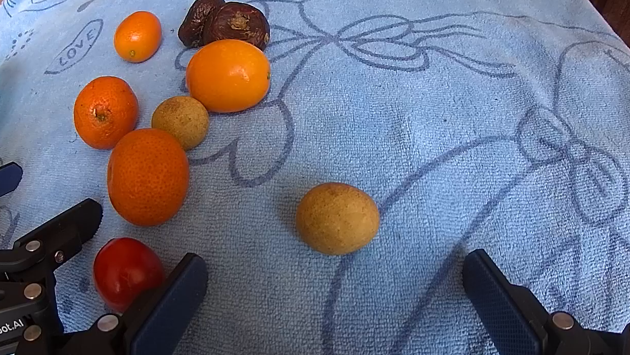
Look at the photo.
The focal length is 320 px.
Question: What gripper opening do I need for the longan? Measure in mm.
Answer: 29 mm

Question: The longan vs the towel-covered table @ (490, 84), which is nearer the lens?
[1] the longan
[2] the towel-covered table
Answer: 1

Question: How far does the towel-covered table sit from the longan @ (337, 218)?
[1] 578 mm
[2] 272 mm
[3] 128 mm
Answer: 3

